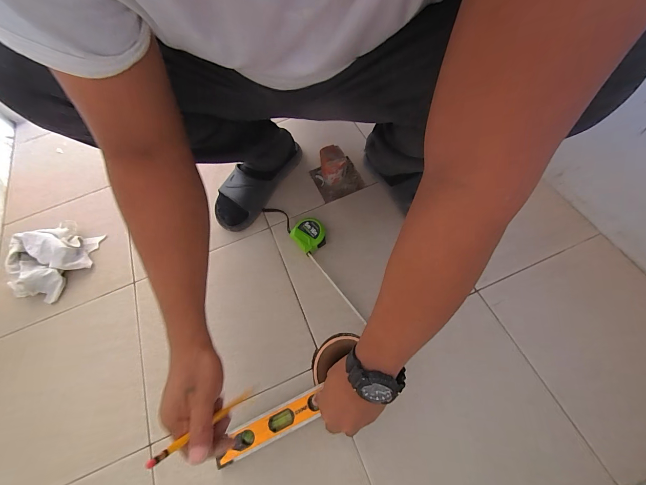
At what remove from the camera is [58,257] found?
57.5 centimetres

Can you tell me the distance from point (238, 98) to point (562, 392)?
2.121ft

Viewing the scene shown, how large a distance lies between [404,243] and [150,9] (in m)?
0.267

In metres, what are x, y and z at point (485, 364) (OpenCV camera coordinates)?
(0.259, 0.194, 0.459)

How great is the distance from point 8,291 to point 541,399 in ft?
3.398

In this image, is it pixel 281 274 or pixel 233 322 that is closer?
pixel 233 322

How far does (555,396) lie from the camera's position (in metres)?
0.429

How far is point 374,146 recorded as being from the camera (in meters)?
0.551

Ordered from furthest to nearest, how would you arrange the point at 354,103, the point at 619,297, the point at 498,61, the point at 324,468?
the point at 619,297
the point at 324,468
the point at 354,103
the point at 498,61

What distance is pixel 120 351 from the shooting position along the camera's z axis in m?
0.534

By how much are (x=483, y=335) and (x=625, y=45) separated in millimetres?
420

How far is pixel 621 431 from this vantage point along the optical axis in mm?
396

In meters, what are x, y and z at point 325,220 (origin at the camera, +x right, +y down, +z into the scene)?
(0.005, -0.047, 0.619)

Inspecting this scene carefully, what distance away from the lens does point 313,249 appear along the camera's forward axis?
1.860ft

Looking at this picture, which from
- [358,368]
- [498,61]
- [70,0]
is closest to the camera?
[498,61]

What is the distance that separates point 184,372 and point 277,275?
11.00 inches

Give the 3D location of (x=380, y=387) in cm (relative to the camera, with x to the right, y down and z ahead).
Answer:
(6.4, 16.3, 32.3)

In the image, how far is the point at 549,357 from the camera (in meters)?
0.452

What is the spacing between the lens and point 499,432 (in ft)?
1.382

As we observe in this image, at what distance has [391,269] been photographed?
0.899ft

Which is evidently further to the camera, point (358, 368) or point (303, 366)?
point (303, 366)

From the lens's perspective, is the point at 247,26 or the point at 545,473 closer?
the point at 247,26

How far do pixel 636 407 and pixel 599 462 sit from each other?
0.096 m
